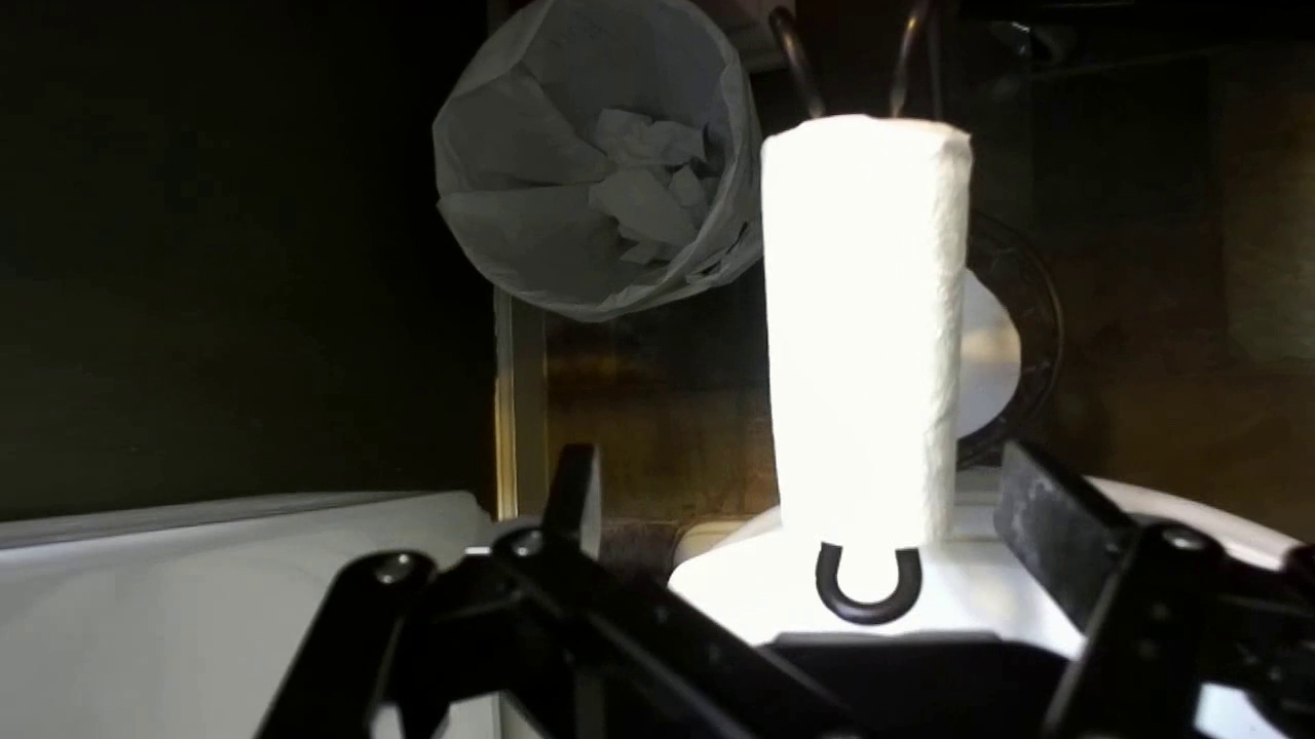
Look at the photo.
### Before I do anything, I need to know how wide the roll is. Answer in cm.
5.6 cm

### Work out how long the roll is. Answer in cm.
12.6 cm

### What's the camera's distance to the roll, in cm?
21.7 cm

